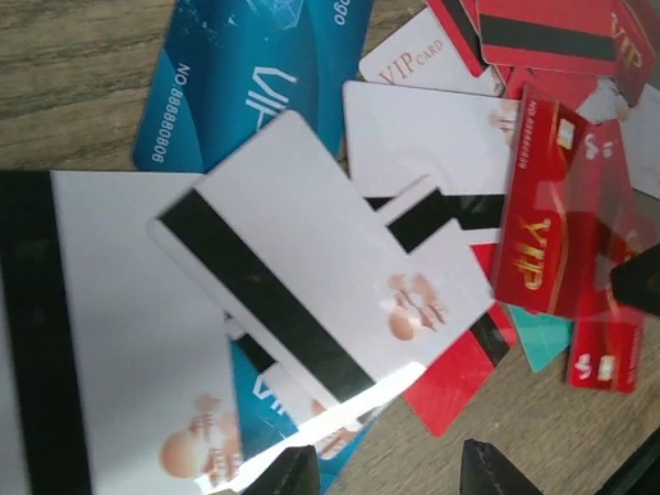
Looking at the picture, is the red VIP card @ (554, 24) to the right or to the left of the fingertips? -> right
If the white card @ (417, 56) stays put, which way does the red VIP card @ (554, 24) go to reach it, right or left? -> left
